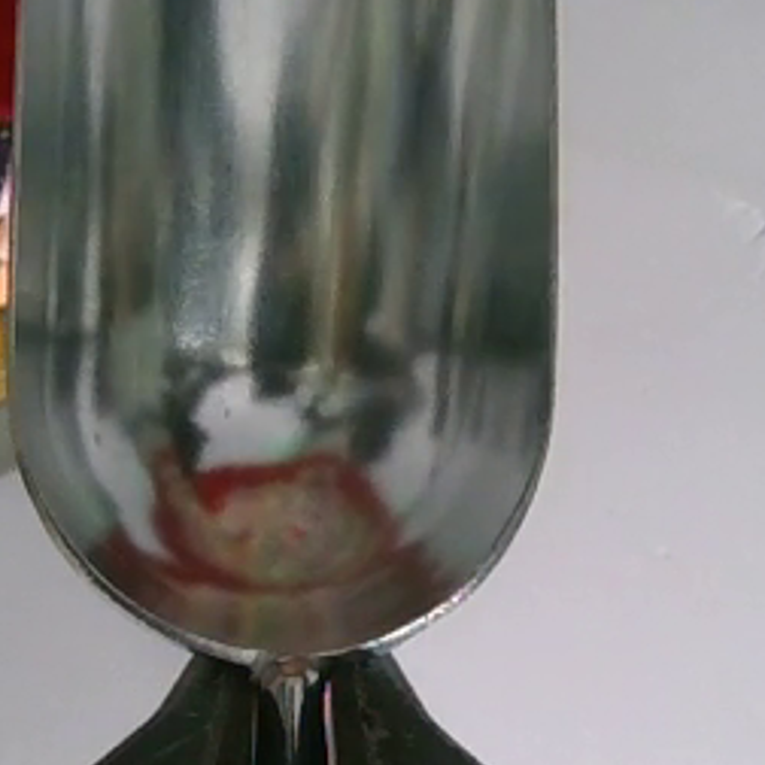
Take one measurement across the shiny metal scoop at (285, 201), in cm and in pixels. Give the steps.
Real size ≈ 5.6 cm
Edge pixels: (16, 201), (554, 201)
Apparent size = 554 - 16 = 538 px
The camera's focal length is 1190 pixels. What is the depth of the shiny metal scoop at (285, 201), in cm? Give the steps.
Depth = focal length · real size / apparent size = 1190 · 5.6 / 538 = 12.4 cm
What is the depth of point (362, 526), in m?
0.124
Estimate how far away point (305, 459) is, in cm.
12.3
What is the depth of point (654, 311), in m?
0.503
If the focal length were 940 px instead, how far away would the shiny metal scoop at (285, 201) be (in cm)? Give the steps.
Depth = focal length · real size / apparent size = 940 · 5.6 / 538 = 9.8 cm
